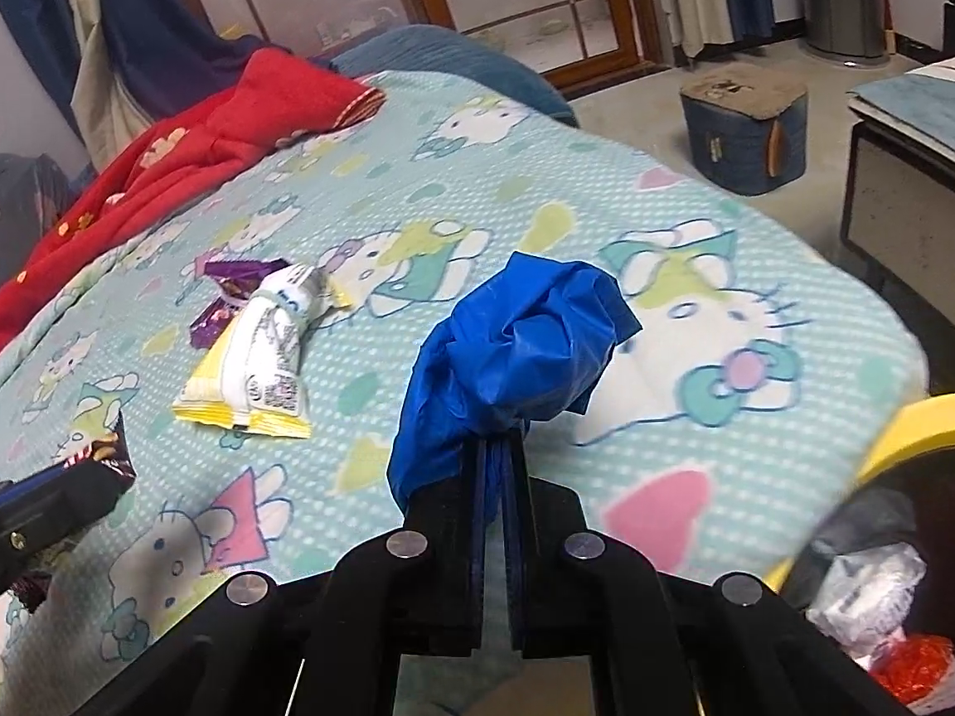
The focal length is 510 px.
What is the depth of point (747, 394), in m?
0.16
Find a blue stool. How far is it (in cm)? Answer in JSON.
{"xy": [740, 130], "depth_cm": 100.6}
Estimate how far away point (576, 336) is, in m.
0.11
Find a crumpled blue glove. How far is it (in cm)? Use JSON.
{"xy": [512, 346], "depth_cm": 10.2}
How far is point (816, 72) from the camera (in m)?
1.52
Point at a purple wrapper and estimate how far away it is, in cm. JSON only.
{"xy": [228, 289], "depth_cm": 28.8}
